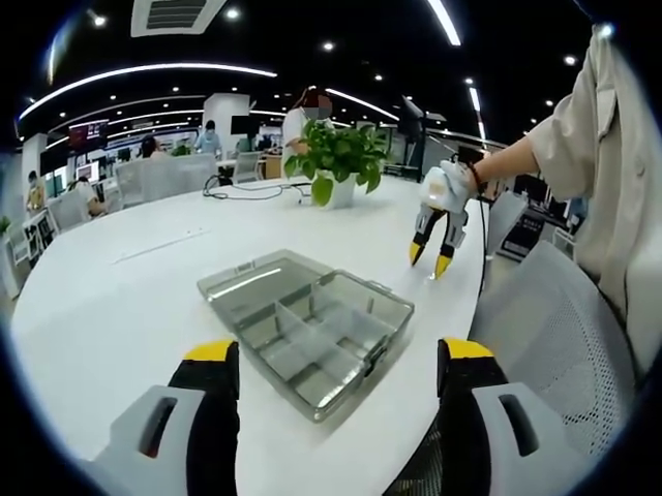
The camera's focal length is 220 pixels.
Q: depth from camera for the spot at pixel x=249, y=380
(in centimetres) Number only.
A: 17.2
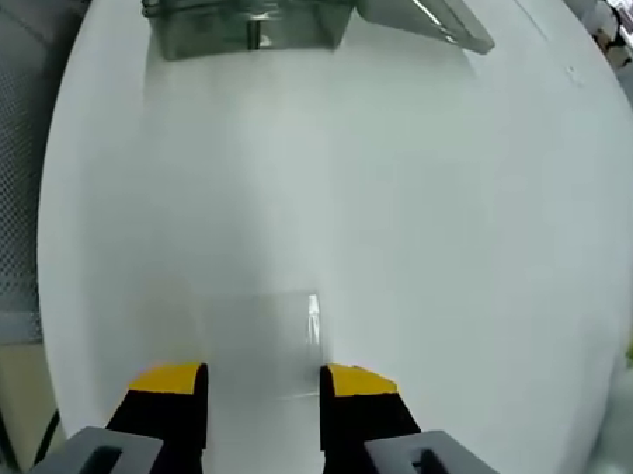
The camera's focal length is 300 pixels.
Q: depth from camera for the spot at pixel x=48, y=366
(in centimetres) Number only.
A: 9.5
